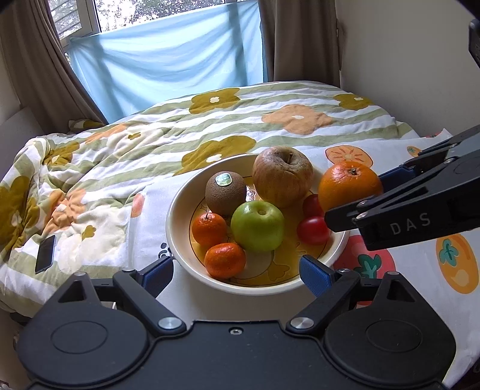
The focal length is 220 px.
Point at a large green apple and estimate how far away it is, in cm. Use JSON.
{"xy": [257, 222], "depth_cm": 20.0}
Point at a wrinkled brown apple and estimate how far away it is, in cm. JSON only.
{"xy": [282, 174], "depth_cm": 22.6}
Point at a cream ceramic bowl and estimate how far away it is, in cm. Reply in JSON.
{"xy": [187, 203], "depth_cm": 27.4}
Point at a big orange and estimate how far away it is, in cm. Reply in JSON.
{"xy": [347, 182], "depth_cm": 15.6}
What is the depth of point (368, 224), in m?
0.098
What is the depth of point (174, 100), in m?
1.128
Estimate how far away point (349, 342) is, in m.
0.049
